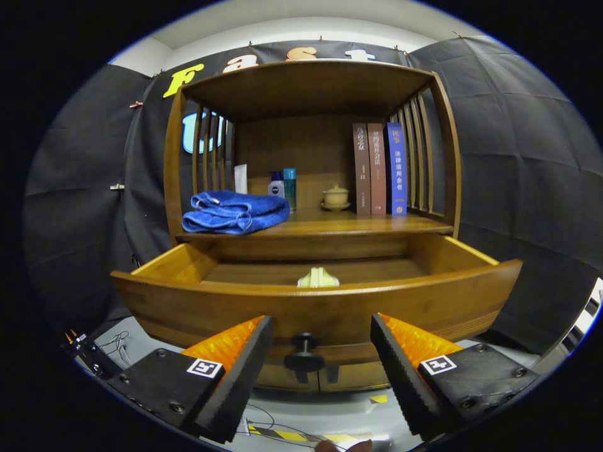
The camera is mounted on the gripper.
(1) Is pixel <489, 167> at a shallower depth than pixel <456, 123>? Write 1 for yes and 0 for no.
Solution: 1
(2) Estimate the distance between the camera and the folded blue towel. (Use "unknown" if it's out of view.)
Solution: around 15 inches
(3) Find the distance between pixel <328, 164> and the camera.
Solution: around 25 inches
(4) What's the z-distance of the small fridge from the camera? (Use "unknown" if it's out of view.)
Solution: unknown
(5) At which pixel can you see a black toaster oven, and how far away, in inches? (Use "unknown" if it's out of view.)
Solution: unknown
